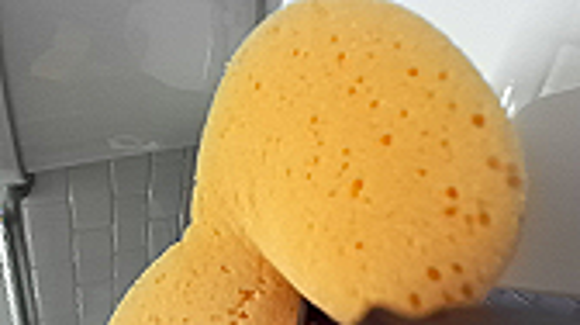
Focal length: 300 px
By my estimate, the surface at [39, 164] is 17.9 in from the camera.
In this photo, of the surface at [167, 191] and the surface at [88, 108], the one closer to the camera is the surface at [88, 108].
The depth of the surface at [153, 184] is 28.6 in.
Straight-line distance, the surface at [167, 191] to the surface at [229, 32]: 16.9 in.
The surface at [143, 129] and the surface at [88, 108] are 3.3 in apart.
Between the surface at [157, 188] and the surface at [229, 32], the one that comes first in depth is the surface at [229, 32].
By my estimate, the surface at [143, 129] is 19.9 in from the camera.
distance from the surface at [157, 188] to the surface at [153, 184] is roughly 0.5 in
